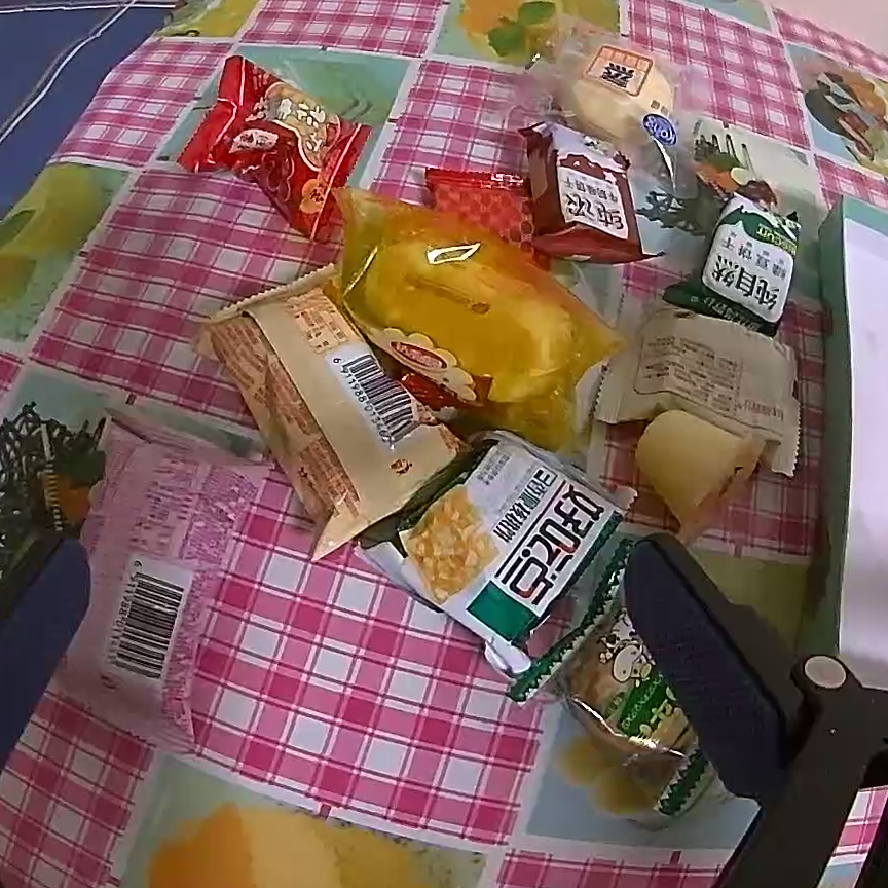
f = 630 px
If the two vertical halves of the frame changed places, would the pink packet at (162,566) be found to the right of the centre line?
A. no
B. yes

B

Which half of the photo could be discarded by mistake without losing the pink packet at (162,566), right or left?
A. left
B. right

B

Seen from the camera, which direction should I sweep my arm to get from the green-white corn pack over to the beige bar: right or left?
A. left
B. right

A

Viewing this photo on a small screen that starts at the top and scrolls down, which of the beige bar or the pink packet at (162,566) comes into view first?
A. the beige bar
B. the pink packet

A

To find the green-white corn pack in the image after spotting the beige bar, should I look right or left?
A. left
B. right

B

